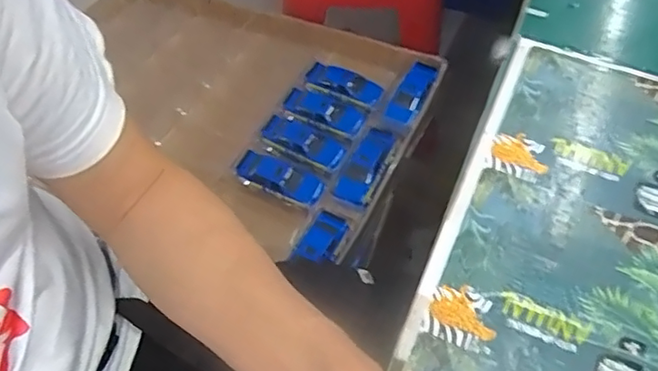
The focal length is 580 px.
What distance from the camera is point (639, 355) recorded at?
1.208 ft

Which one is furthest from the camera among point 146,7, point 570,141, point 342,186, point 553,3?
point 146,7

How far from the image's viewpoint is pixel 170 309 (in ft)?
1.293

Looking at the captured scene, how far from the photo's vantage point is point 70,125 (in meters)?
0.346

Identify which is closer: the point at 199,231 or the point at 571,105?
the point at 199,231

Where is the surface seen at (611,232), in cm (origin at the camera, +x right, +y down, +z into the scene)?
(20.2, 3.4, 41.6)

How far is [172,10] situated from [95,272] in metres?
0.771

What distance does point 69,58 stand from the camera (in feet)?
1.116

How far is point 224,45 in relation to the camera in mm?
1024

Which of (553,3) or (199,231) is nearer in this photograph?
(199,231)

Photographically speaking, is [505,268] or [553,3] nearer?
[505,268]

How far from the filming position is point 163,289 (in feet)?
1.288

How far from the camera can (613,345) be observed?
1.220ft

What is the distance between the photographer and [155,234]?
397 mm

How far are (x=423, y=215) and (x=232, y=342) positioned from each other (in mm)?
917

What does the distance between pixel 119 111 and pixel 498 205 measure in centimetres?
27.5

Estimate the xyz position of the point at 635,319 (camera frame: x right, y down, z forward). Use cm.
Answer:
(20.1, 8.8, 38.0)

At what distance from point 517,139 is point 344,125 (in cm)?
45.4

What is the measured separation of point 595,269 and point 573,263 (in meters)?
0.015

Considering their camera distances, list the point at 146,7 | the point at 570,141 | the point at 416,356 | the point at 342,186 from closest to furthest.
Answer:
the point at 416,356, the point at 570,141, the point at 342,186, the point at 146,7

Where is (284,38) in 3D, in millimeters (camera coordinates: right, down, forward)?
(-79, -259, 1024)

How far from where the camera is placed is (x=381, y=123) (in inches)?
34.93

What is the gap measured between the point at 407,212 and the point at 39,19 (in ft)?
3.276
